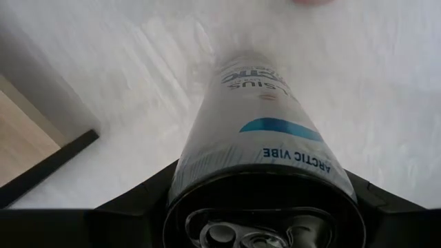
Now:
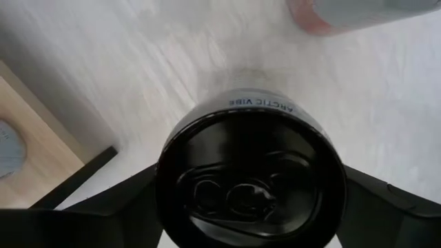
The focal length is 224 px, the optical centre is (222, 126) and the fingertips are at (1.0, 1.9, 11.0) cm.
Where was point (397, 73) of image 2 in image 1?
[389, 49]
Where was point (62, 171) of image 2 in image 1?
[35, 153]
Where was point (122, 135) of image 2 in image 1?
[103, 119]
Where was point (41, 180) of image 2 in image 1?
[10, 161]
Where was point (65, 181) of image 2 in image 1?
[40, 163]
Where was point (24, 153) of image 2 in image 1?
out of view
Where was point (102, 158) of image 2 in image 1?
[81, 142]
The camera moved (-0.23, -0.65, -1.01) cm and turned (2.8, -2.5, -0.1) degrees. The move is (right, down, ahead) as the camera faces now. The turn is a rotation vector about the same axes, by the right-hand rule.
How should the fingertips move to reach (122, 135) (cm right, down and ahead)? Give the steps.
Match in image 1: (103, 119)
Lens distortion: small
With the camera's turn undone = (103, 119) rotated by (-2.8, 2.5, 0.1) degrees = (115, 130)
Disparity in x = 115 - 122 = -7 px, too small to triangulate
Depth by eye ≈ 23.5 cm
Right of the camera = (x - centre x) * depth / focal length = (122 - 222) * 23.5 / 224 = -10.5 cm
Down from the camera = (y - centre y) * depth / focal length = (135 - 126) * 23.5 / 224 = 0.9 cm
From the fingertips = (right, down, depth) - fingertips = (-10.5, 0.9, 23.5) - (1.0, 1.9, 11.0) = (-11.5, -1.0, 12.5) cm
Is that point where the fingertips would close? no
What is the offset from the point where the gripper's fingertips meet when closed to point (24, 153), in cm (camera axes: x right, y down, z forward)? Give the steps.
Match in image 1: out of view, so can't triangulate
Depth by eye ≈ 18.9 cm
Right of the camera ≈ -17.0 cm
Down from the camera ≈ 2.3 cm
From the fingertips = (right, down, depth) - fingertips = (-17.0, 2.3, 18.9) - (1.0, 1.9, 11.0) = (-18.0, 0.4, 7.9) cm
Is that point where the fingertips would close? no
